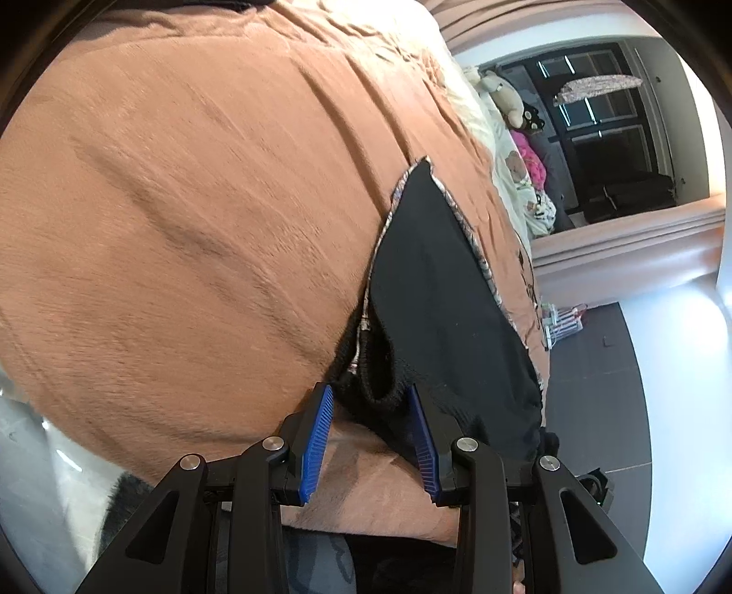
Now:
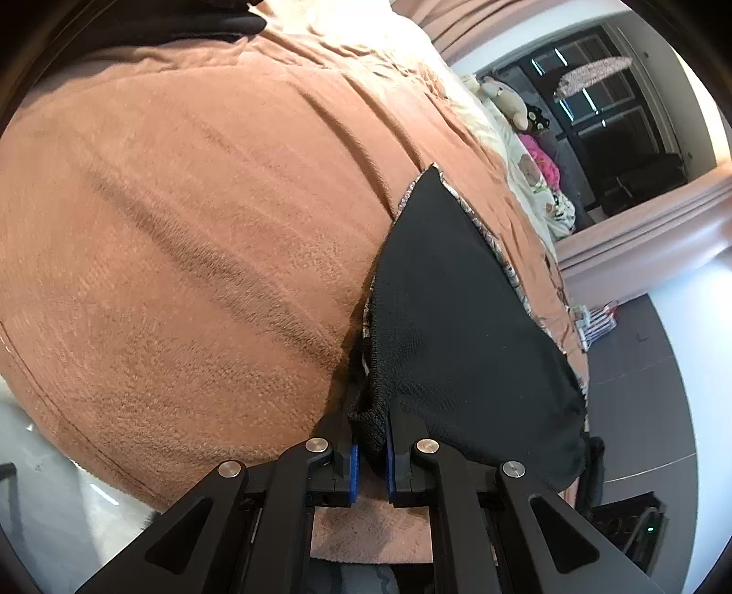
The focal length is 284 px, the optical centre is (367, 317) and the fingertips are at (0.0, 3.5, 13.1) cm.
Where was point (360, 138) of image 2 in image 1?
[353, 122]
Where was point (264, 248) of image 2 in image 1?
[252, 230]
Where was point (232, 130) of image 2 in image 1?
[230, 107]
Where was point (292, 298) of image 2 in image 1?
[274, 280]
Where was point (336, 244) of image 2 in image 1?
[319, 229]
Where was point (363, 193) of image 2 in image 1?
[349, 178]
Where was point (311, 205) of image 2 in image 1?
[299, 189]
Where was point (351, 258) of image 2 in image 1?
[331, 244]
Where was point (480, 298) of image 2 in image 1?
[451, 290]
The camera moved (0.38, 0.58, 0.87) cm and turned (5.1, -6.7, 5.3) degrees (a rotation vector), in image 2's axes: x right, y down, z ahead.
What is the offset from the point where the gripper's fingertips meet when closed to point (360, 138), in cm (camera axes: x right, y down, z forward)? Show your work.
Same point in image 1: (353, 122)
Lens distortion: too large to triangulate
Depth by eye ~ 22.7 cm
Right of the camera ~ -0.7 cm
Down from the camera ~ -16.8 cm
From the fingertips = (right, down, depth) - fingertips = (-0.7, -16.8, 22.7) - (0.0, 3.5, 13.1) = (-0.7, -20.3, 9.6) cm
Between the fingers? no
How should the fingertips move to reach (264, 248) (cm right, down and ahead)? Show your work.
Same point in image 1: (252, 230)
Lens distortion: too large to triangulate
Depth by eye ~ 11.5 cm
Right of the camera ~ -4.5 cm
Down from the camera ~ -3.0 cm
From the fingertips = (right, down, depth) - fingertips = (-4.5, -3.0, 11.5) - (0.0, 3.5, 13.1) = (-4.5, -6.5, -1.6) cm
Between the fingers? no
